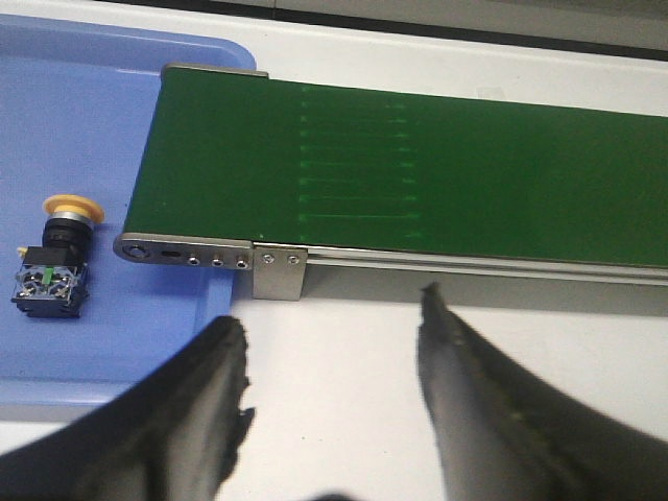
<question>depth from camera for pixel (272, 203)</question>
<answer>~32.2 cm.</answer>
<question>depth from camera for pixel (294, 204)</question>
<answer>~32.4 cm.</answer>
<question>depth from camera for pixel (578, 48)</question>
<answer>~56.6 cm.</answer>
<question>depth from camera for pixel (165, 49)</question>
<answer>~44.4 cm.</answer>
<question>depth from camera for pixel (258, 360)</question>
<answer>~33.8 cm.</answer>
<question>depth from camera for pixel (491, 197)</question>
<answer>~34.9 cm.</answer>
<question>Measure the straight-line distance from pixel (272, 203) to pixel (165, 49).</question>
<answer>~21.3 cm.</answer>
